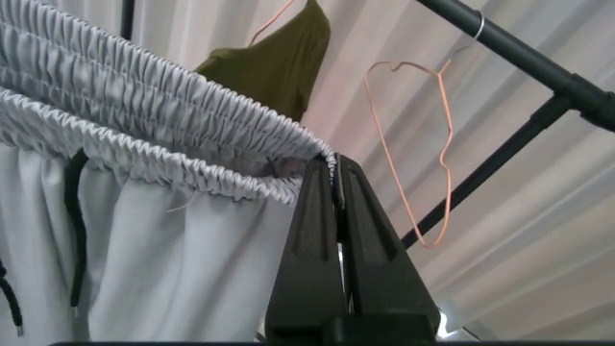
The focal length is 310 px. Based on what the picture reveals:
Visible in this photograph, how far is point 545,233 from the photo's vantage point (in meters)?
1.075

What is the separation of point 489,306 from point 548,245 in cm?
37.2

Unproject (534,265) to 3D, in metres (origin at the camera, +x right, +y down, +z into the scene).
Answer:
(0.858, 0.350, 1.140)

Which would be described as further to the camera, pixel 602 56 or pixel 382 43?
pixel 382 43

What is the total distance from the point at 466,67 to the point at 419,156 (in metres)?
0.339

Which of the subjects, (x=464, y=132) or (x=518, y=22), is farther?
(x=464, y=132)

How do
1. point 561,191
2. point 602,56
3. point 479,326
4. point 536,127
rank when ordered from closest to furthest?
1. point 536,127
2. point 602,56
3. point 561,191
4. point 479,326

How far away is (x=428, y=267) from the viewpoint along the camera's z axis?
1411mm

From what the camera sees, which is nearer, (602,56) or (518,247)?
(602,56)

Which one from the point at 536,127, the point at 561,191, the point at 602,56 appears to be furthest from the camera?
the point at 561,191

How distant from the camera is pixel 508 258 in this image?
1185 millimetres

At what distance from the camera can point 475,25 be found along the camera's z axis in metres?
0.428

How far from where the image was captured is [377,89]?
1154 mm

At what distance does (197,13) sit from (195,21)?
38 mm

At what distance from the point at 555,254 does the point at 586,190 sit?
0.268 m

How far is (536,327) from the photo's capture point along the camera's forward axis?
4.151 ft

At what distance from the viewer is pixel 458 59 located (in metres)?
0.976

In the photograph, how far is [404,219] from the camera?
1.297 metres

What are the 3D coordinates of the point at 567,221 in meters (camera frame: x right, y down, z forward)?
(0.886, 0.167, 1.029)

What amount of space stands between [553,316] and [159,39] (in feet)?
6.940

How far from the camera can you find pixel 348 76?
120.0 cm

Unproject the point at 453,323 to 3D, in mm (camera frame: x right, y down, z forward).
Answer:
(682, 697, 1410)

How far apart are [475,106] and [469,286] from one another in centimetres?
80.0
